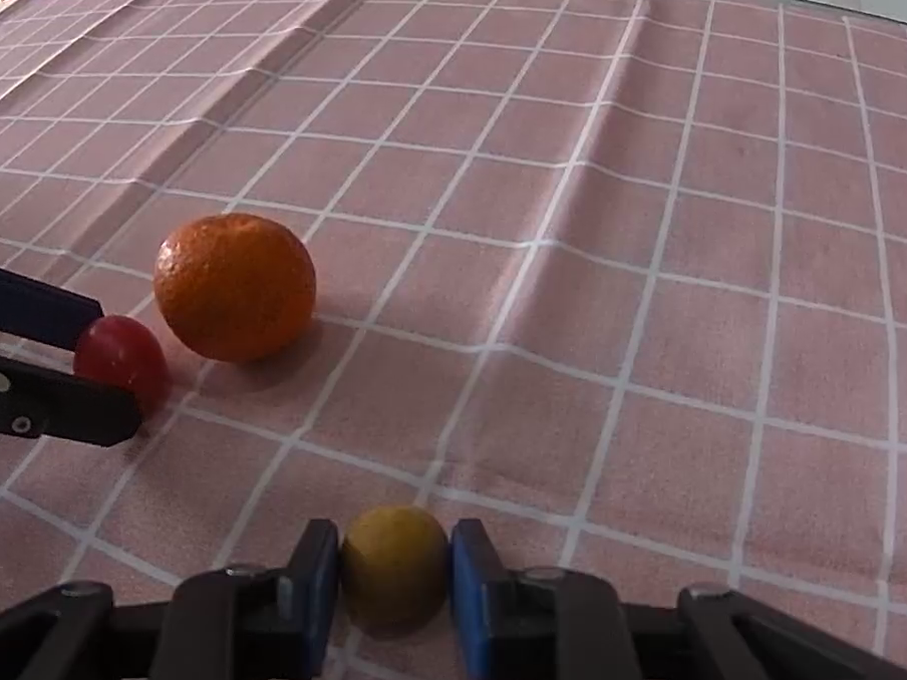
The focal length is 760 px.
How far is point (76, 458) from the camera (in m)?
0.20
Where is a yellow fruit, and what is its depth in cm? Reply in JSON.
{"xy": [394, 552], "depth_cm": 14.3}
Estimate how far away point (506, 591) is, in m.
0.11
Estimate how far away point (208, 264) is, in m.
0.20
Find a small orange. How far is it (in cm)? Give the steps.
Pixel: (233, 285)
Endpoints: (157, 301), (315, 275)
Apparent size = √((315 − 157)² + (301 − 275)²) = 160 px
Physical size ≈ 4.5 cm
Distance from the camera = focal length × physical size ÷ apparent size = 760 × 4.5 ÷ 160 = 21.4 cm
